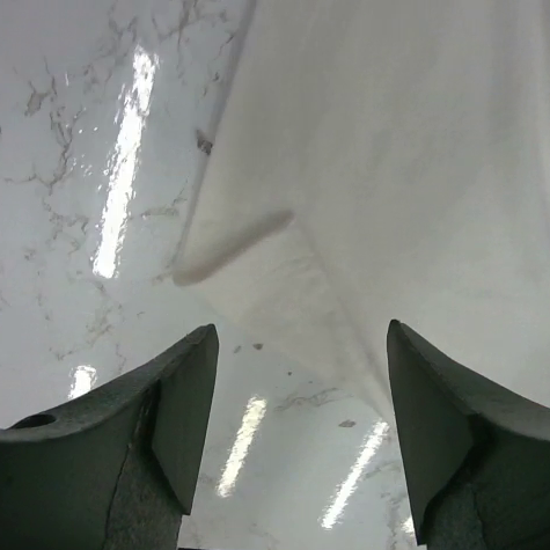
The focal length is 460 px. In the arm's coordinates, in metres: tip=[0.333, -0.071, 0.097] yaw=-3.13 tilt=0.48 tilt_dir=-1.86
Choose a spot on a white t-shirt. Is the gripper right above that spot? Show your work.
White t-shirt: pixel (423, 159)
Spot straight below the gripper: (275, 246)
Gap right in the image ≈ 0.073 m
Gap up in the image ≈ 0.042 m
Image right, in the arm's axes = (cos(yaw), sin(yaw)) = (cos(-3.13), sin(-3.13)) = (-1.000, -0.012)
Image up, in the arm's axes = (-sin(yaw), cos(yaw)) = (0.012, -1.000)
Move = gap right × image right + gap up × image up = 0.073 × (-1.000, -0.012) + 0.042 × (0.012, -1.000) = (-0.072, -0.043) m
Goal = tip + move = (0.333, -0.071) + (-0.072, -0.043) = (0.261, -0.114) m
Length of the move = √((-0.072)² + (-0.043)²) = 0.084 m
Lined up (within 0.02 m)? 0.084 ≥ 0.02, so no
